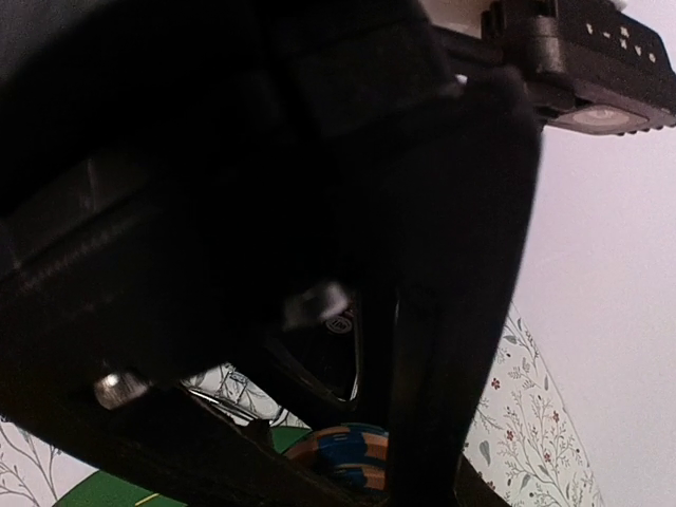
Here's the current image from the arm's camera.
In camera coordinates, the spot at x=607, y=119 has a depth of 67 mm.
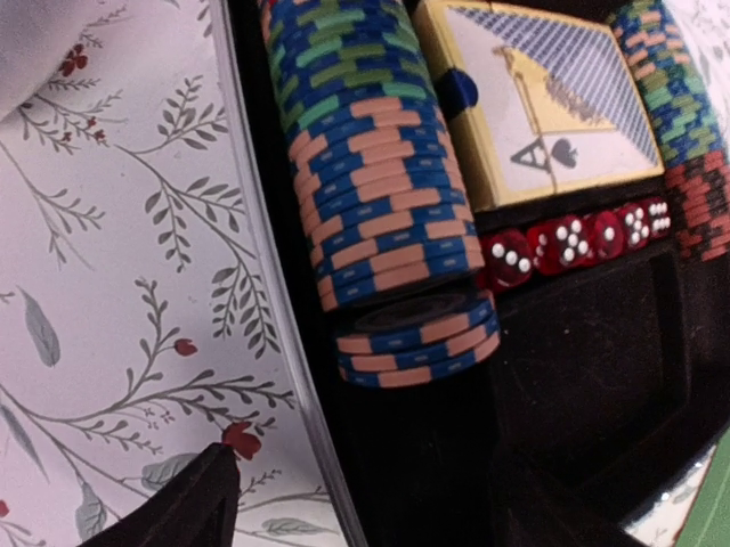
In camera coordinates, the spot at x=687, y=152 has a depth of 109 mm.
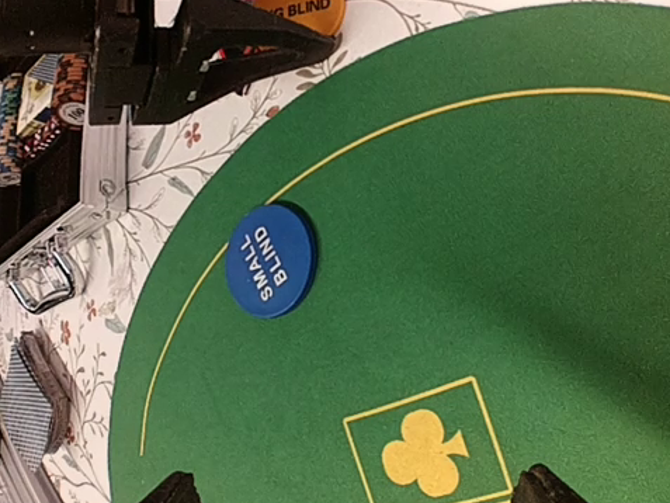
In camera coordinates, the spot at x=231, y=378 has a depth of 210 mm.
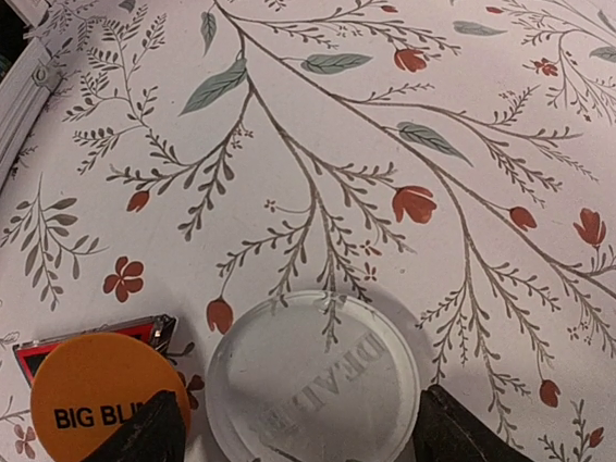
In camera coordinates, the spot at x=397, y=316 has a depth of 110 mm.
